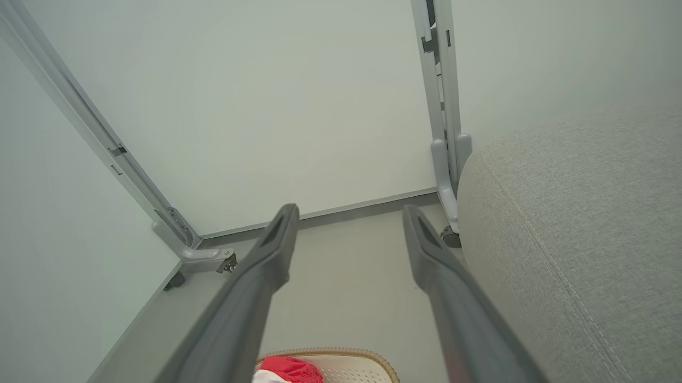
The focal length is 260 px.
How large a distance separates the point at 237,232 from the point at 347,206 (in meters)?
0.458

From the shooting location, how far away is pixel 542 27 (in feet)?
1.880

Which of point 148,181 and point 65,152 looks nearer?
point 65,152

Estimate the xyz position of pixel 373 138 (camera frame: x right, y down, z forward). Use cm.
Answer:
(9.7, -15.3, 76.1)

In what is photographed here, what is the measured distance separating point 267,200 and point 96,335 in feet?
1.921

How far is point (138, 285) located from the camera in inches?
31.03

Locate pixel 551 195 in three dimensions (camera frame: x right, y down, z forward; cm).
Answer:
(24.6, 0.6, 29.9)

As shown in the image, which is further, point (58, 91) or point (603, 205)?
point (58, 91)

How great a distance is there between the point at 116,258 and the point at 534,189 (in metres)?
1.009

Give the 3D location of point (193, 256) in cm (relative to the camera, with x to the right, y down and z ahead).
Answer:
(-52.0, 23.4, 92.5)

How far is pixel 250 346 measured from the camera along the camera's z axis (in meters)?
0.066

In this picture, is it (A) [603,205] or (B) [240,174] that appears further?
(B) [240,174]

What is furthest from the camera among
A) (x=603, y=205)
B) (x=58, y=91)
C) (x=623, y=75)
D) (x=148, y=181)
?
(x=148, y=181)

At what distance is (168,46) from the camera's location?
0.673 metres

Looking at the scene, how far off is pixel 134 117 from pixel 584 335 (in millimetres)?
1087

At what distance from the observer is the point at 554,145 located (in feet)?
1.173

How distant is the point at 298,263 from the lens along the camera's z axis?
860 mm

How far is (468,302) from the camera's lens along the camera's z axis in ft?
0.219

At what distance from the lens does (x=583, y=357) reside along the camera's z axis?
0.198 m

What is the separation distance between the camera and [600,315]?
19.9 cm

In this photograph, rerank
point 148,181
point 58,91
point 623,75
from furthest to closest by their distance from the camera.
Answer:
point 148,181 → point 58,91 → point 623,75

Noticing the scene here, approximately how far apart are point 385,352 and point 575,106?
76.3 cm

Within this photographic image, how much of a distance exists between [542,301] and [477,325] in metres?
0.258
